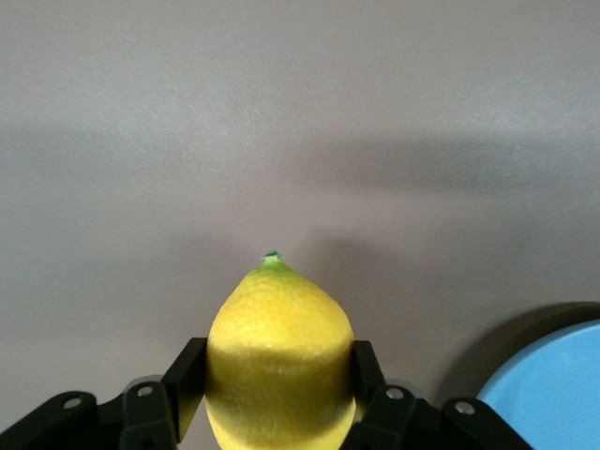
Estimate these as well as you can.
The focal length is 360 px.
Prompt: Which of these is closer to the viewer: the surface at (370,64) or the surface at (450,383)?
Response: The surface at (370,64)

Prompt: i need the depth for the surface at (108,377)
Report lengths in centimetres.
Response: 26.0cm

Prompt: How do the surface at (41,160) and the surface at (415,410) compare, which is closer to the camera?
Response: The surface at (415,410)

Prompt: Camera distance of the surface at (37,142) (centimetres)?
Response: 22.3cm

